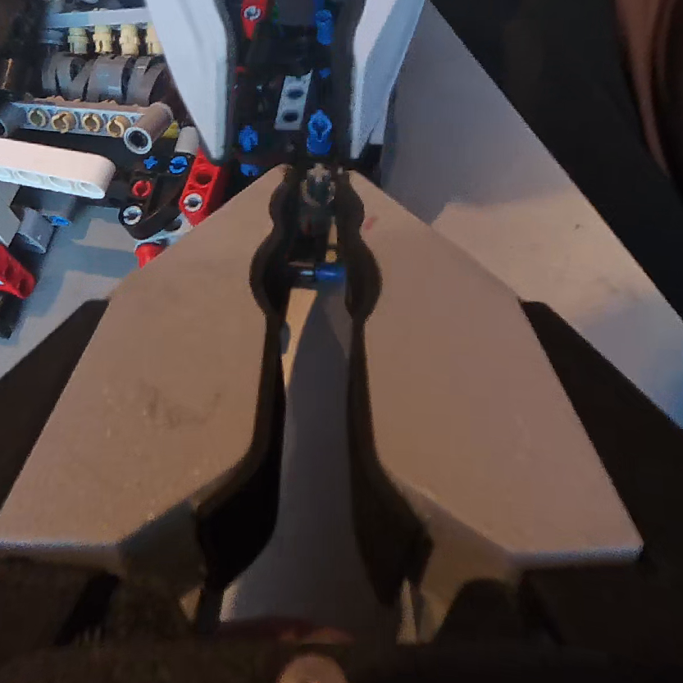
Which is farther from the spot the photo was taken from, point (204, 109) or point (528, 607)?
Point (204, 109), it's more distant.
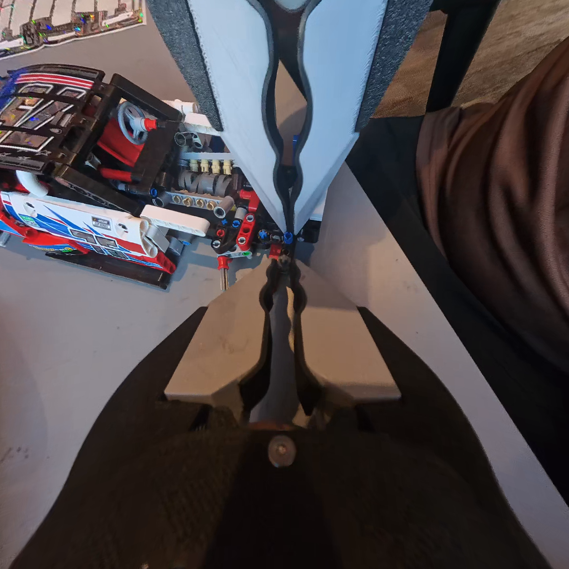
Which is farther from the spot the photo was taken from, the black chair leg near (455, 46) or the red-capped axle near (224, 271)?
The black chair leg, it's more distant.
